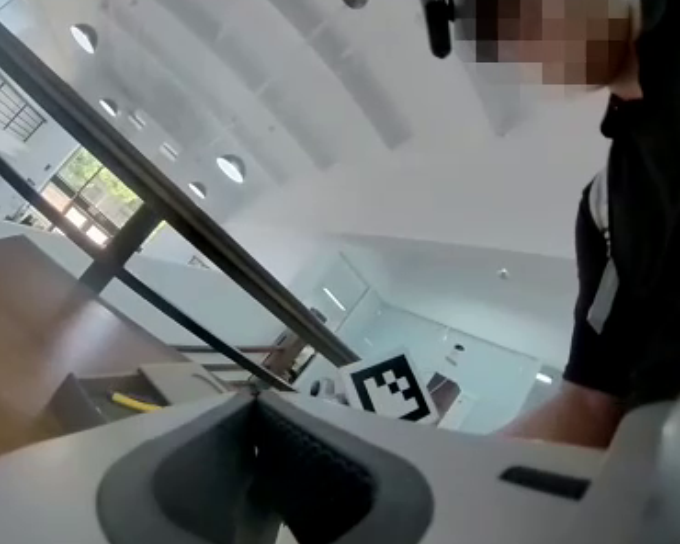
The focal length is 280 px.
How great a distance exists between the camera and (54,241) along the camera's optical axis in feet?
4.09

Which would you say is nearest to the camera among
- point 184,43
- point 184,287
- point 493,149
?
point 184,287

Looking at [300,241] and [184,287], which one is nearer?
[184,287]

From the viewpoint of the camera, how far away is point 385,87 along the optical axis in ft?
9.81

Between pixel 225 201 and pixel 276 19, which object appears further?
pixel 225 201

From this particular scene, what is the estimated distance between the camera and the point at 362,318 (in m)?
4.62

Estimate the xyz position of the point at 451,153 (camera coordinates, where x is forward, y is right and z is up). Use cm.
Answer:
(283.3, 120.7, 121.0)

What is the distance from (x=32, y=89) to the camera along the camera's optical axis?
0.30m

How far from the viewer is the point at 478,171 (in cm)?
242.1

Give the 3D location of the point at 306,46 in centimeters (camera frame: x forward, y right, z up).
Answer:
(282.1, -24.9, 273.4)

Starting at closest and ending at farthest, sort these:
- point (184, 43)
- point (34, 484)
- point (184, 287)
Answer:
point (34, 484) < point (184, 287) < point (184, 43)

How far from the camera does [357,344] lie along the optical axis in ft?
14.99

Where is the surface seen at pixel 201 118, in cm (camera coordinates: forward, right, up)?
(492.6, -279.7, 335.6)

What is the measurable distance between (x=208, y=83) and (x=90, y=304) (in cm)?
531.2

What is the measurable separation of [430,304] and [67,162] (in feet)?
29.56

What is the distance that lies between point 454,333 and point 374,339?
1.24m

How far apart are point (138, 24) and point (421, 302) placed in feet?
22.36

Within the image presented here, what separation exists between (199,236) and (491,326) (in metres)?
3.83

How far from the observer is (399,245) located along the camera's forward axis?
2.67 m

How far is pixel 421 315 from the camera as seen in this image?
423.4cm

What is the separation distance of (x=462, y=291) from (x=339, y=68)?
334.6cm

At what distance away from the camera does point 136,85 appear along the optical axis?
454.5 centimetres

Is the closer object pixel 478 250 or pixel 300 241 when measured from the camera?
pixel 478 250
